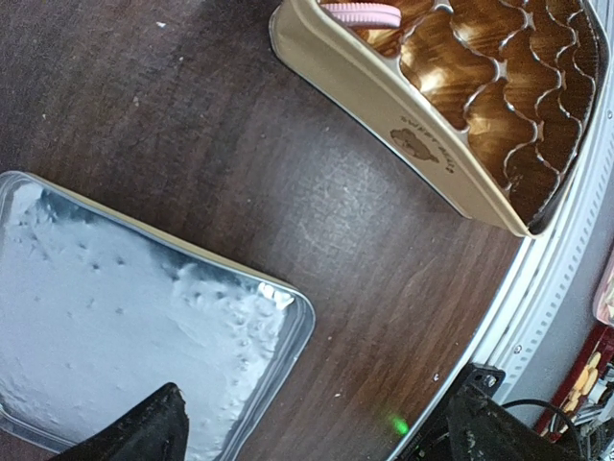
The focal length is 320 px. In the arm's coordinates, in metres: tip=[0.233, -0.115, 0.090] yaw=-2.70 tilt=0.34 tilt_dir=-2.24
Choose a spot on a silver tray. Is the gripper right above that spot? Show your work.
Silver tray: at (118, 309)
Going straight down, the gripper lands at: (271, 299)
Error right in the picture ≈ -0.083 m
Error up in the picture ≈ 0.002 m
Picture right, in the arm's axes = (cos(yaw), sin(yaw)) = (cos(-2.70), sin(-2.70)) = (-0.904, -0.427)
Picture up, in the arm's axes = (-sin(yaw), cos(yaw)) = (0.427, -0.904)
Move = error right × picture right + error up × picture up = -0.083 × (-0.904, -0.427) + 0.002 × (0.427, -0.904) = (0.076, 0.034) m
New position = tip + move = (0.233, -0.115) + (0.076, 0.034) = (0.309, -0.081) m
Length of the move = √(0.076² + 0.034²) = 0.083 m
Lined up (within 0.02 m)? 0.083 ≥ 0.02, so no
